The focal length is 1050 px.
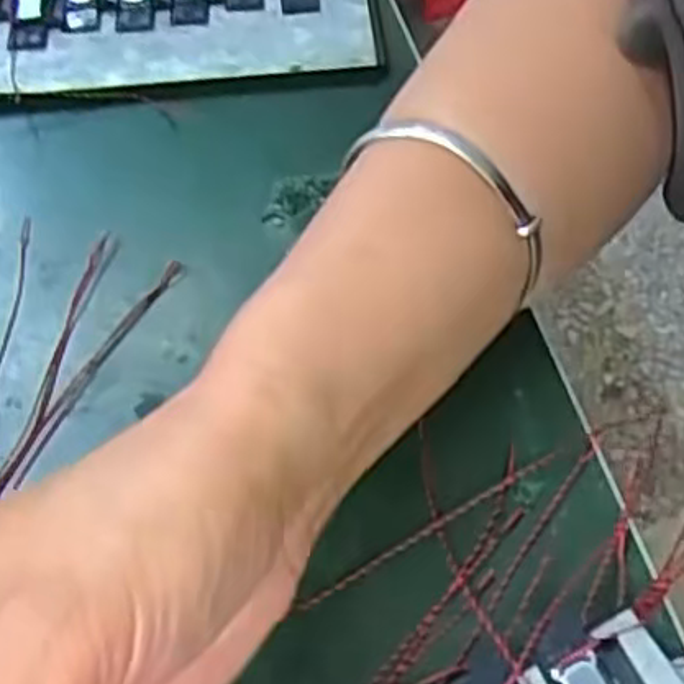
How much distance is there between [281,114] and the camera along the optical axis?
0.38 meters

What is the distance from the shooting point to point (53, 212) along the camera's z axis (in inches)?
13.90

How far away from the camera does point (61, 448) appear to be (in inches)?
12.20

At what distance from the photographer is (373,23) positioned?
39.0cm

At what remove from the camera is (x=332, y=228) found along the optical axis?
266 millimetres

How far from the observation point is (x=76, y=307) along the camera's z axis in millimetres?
336

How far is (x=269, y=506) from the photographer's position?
0.21 m

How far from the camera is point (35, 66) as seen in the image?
1.251ft

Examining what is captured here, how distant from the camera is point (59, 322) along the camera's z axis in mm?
334

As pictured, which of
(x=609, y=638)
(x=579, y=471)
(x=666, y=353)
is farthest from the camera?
(x=666, y=353)

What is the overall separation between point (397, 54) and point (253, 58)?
5.4 centimetres

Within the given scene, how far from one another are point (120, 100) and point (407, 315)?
0.18m

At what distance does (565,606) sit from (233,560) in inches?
4.10

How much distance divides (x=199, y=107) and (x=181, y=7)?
4.5 centimetres

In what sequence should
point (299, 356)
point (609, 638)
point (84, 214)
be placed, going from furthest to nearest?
point (84, 214), point (609, 638), point (299, 356)

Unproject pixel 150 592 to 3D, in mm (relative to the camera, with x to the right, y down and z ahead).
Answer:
(-35, 45, 190)

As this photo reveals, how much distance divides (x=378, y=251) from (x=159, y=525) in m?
0.09

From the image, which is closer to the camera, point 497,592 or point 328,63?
point 497,592

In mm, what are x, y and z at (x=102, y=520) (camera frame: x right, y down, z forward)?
(-44, 33, 192)

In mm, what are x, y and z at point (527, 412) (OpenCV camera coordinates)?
(55, 21, 315)

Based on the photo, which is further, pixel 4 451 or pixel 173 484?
pixel 4 451

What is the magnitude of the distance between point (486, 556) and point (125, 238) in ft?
0.52

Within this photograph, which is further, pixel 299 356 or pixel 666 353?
pixel 666 353
